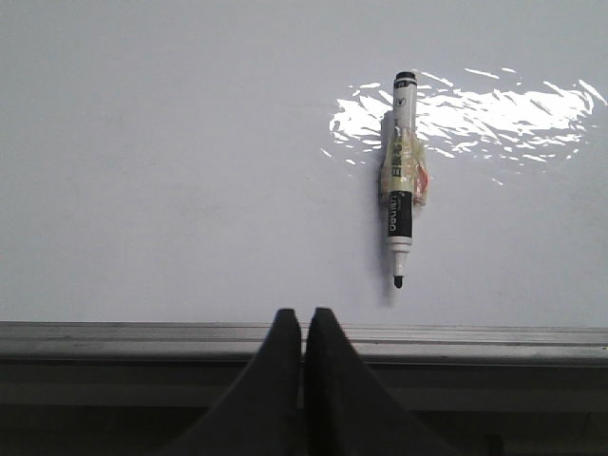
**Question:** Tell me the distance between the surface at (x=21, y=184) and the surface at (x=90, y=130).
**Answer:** 5.5 centimeters or so.

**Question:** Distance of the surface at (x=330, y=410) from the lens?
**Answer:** Somewhere near 7.2 centimeters.

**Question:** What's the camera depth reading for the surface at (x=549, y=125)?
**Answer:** Maybe 32.8 centimeters.

